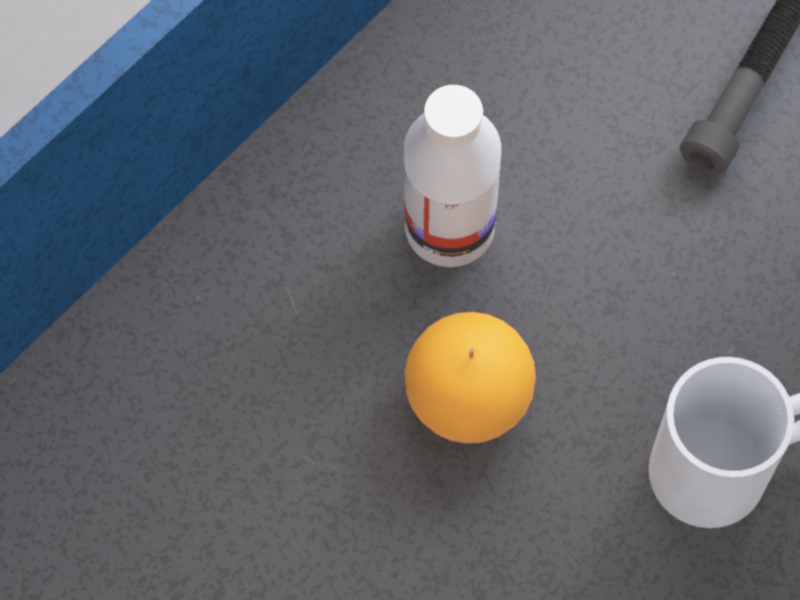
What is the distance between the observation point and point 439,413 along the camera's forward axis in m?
1.133

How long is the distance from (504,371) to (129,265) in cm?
24.0

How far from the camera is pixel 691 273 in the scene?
1216 millimetres

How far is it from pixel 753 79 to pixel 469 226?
0.202 meters

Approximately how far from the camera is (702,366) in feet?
3.588

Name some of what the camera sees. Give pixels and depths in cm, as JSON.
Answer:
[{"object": "bottle", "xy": [451, 179], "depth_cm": 111.9}]

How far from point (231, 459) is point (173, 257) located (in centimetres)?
12.9

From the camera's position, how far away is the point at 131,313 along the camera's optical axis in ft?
3.970

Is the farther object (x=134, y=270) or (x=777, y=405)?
(x=134, y=270)

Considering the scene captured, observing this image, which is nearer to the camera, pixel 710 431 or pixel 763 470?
pixel 763 470

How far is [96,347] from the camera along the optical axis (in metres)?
1.202

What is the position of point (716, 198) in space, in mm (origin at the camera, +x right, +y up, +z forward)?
(186, 60, 1234)

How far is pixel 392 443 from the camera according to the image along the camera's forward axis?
117.9cm

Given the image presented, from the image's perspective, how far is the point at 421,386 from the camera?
1.135 m

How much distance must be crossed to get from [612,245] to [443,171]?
0.152 metres

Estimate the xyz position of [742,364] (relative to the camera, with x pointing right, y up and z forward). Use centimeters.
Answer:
(17.9, -3.4, 109.4)

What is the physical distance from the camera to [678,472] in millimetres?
1102
